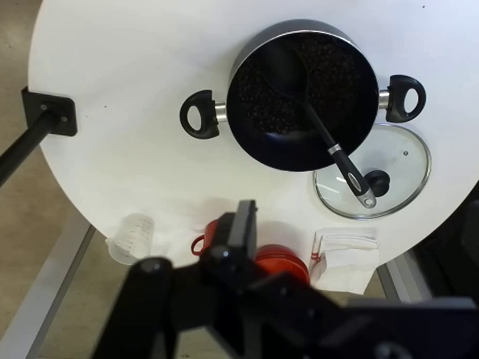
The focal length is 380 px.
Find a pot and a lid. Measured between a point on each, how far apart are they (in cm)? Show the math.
Pot: at (290, 150), depth ~ 73.3 cm
Lid: at (390, 158), depth ~ 78.7 cm
Offset in the image plane ~ 20.6 cm
Depth offset = 78.7 - 73.3 = 5.4 cm
Total distance = sqrt(offset in the image plane**2 + depth offset**2) = sqrt(20.6**2 + 5.4**2) = 21.3 cm
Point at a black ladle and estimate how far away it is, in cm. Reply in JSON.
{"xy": [283, 69], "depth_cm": 65.9}
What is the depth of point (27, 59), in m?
1.365
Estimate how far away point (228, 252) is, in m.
0.115
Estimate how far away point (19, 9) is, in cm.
126.9
